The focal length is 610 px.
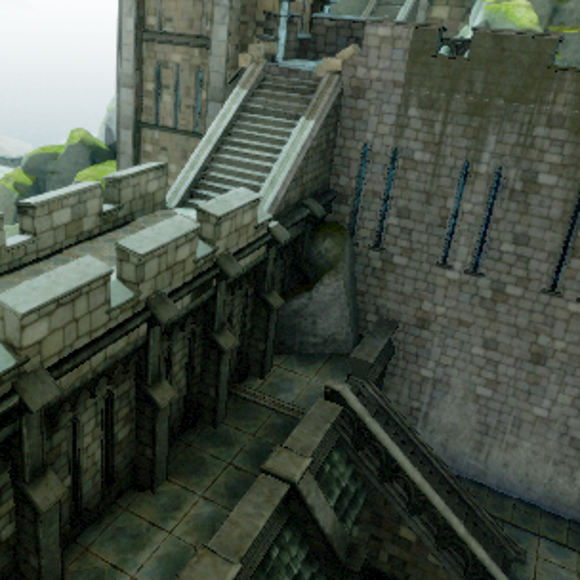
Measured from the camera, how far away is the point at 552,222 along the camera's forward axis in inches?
758

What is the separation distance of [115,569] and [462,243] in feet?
46.4

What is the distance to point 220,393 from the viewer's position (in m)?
16.2

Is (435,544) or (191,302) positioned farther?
(435,544)

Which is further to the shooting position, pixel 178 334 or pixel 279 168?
pixel 279 168

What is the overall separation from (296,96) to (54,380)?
44.5ft

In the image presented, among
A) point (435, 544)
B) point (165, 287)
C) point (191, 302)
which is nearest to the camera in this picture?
point (165, 287)

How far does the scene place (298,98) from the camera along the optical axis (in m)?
20.0

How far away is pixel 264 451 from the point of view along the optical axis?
52.6 feet

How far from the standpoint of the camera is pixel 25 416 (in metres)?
9.62

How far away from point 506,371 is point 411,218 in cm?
581

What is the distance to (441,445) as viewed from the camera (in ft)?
74.3

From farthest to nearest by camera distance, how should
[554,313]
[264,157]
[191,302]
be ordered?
1. [554,313]
2. [264,157]
3. [191,302]

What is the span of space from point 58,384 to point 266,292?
8.54 metres

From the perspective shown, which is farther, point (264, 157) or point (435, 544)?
point (264, 157)

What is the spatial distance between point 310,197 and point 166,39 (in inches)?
349

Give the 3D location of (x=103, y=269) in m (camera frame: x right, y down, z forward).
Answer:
(-3.37, -0.36, 10.61)

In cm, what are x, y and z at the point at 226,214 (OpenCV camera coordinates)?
(-157, -180, 1427)

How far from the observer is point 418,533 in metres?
17.5

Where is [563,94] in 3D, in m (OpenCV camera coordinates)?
(7.51, -5.51, 17.89)

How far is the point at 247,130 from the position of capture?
19743 millimetres

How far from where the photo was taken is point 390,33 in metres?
19.0

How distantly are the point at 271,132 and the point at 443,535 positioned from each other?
41.4 feet
